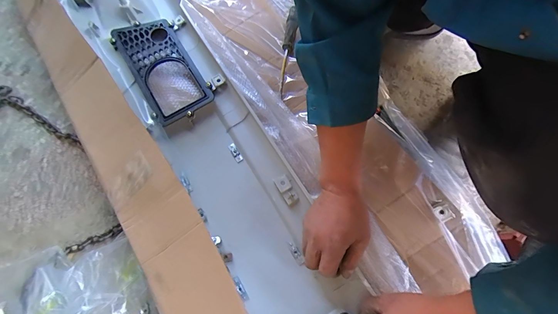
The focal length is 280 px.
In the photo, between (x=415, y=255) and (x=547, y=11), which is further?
(x=415, y=255)

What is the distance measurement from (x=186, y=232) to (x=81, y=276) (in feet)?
0.78

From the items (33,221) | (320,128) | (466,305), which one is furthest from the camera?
(33,221)

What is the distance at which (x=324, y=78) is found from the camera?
13.67 inches

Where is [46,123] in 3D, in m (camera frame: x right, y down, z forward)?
(-0.507, -0.074, 0.603)

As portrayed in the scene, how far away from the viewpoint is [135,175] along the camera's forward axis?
43.5 cm

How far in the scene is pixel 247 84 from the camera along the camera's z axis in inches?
23.20

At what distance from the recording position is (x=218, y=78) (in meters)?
0.58

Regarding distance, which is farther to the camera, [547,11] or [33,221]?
[33,221]

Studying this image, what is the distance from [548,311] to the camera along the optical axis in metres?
0.24

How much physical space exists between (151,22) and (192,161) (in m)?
0.34

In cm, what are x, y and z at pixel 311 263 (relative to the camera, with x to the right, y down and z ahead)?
(5.0, 16.4, 42.7)

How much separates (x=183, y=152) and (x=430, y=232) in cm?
46.7

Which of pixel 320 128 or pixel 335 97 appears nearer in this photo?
pixel 335 97

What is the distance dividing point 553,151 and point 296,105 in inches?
17.13

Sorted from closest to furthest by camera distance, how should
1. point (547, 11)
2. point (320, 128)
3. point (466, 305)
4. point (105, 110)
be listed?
point (547, 11), point (466, 305), point (320, 128), point (105, 110)

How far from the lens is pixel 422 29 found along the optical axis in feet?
1.88

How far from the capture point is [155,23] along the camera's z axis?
607 millimetres

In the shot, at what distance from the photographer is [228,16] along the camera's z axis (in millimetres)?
654

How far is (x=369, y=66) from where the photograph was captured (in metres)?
0.36

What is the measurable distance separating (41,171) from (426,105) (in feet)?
2.77

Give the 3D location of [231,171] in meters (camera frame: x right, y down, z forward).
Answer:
(-0.094, 0.028, 0.542)

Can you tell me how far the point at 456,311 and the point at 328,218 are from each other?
0.599 feet
